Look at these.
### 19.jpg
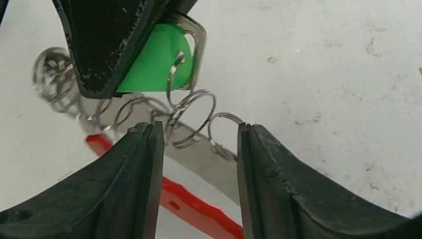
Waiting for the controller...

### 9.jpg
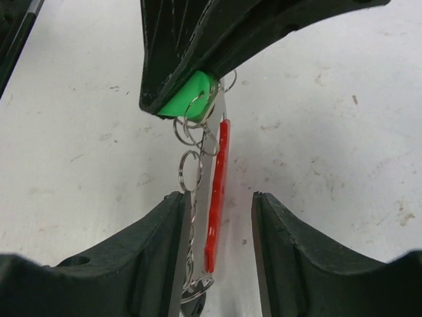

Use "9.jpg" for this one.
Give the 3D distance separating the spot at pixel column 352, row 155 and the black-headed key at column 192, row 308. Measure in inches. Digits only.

7.1

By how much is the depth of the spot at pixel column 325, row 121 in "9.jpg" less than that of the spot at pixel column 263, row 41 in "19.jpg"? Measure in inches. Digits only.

2.1

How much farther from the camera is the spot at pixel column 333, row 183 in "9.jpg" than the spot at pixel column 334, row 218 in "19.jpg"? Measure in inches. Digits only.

7.7

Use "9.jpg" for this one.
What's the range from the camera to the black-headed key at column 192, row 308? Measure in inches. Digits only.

8.2

